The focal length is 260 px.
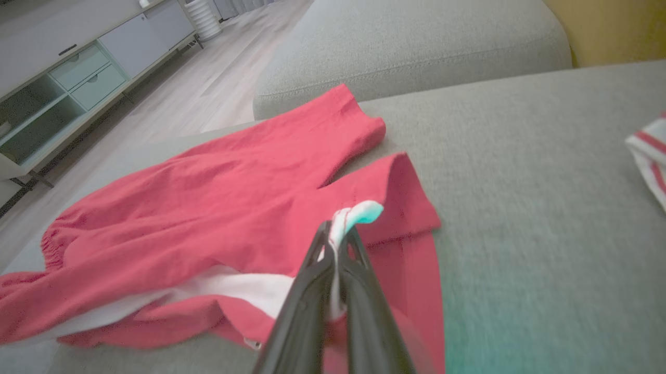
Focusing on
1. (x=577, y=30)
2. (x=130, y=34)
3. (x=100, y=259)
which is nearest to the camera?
(x=100, y=259)

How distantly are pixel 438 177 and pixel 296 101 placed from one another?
0.370m

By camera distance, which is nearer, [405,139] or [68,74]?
[405,139]

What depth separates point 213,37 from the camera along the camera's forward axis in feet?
9.264

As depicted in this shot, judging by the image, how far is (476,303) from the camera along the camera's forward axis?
0.119m

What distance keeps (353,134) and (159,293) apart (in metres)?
0.175

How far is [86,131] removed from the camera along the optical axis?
187.2 cm

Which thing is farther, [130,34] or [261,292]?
[130,34]

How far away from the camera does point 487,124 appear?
0.638 ft

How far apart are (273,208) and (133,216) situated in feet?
0.462

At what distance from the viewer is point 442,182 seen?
16.8 centimetres

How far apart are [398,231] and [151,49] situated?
2824 millimetres

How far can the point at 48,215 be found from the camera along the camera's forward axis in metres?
1.255

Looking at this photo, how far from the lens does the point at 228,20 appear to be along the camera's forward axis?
3250mm

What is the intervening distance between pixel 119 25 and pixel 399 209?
8.966ft

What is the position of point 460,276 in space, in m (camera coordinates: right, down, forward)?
(0.064, 0.035, 0.128)

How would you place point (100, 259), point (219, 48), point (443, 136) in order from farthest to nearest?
point (219, 48), point (443, 136), point (100, 259)

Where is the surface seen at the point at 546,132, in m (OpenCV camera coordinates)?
(0.146, -0.052, 0.172)

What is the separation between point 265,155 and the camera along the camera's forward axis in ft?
0.776

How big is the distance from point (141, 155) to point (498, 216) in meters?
0.480

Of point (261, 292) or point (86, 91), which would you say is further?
point (86, 91)

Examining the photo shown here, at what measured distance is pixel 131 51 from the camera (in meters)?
1.928

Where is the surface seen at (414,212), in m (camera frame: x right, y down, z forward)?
(0.046, 0.003, 0.146)
